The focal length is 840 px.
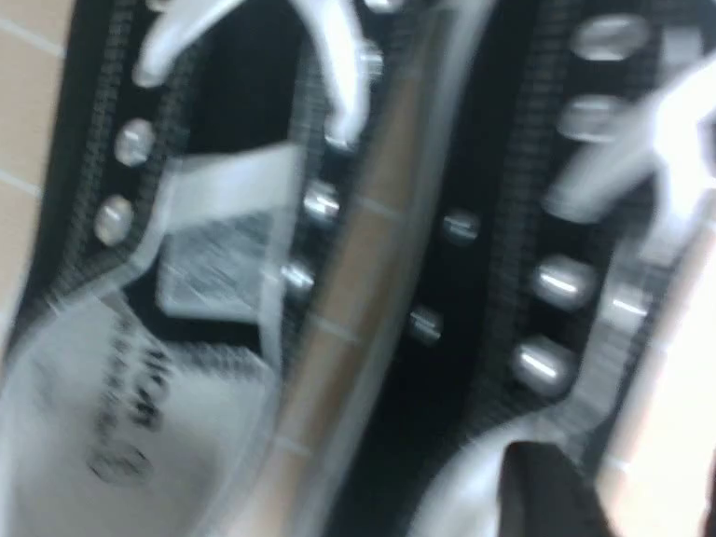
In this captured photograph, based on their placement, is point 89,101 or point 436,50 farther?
point 436,50

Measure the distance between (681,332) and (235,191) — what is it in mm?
172

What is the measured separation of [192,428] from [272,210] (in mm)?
85

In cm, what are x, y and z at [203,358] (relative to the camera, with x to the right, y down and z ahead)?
(-3.3, 1.9, 17.9)

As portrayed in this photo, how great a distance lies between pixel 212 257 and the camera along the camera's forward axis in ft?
0.583

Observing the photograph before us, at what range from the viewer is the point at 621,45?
0.190 metres

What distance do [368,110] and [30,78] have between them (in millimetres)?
117

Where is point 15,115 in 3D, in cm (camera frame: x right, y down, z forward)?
(-10.3, -4.6, 25.0)

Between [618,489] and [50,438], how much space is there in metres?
0.184

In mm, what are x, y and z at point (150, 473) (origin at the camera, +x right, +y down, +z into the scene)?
(-59, 59, 236)

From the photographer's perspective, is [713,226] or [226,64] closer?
[226,64]

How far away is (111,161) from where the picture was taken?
0.597 feet

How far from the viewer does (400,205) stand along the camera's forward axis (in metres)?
0.267

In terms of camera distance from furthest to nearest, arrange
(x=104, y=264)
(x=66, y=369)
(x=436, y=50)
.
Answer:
(x=436, y=50) → (x=66, y=369) → (x=104, y=264)

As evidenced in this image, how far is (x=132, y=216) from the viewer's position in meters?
0.177

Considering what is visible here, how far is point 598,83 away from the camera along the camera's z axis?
0.192m

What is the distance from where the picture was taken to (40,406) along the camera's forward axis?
23.0 centimetres

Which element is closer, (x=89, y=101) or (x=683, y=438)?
(x=89, y=101)

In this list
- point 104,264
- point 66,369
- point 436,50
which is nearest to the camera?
point 104,264

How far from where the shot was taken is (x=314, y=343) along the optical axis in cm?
26.9

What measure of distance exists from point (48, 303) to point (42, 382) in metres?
0.058

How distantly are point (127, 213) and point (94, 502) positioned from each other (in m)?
0.101

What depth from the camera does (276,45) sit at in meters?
0.181
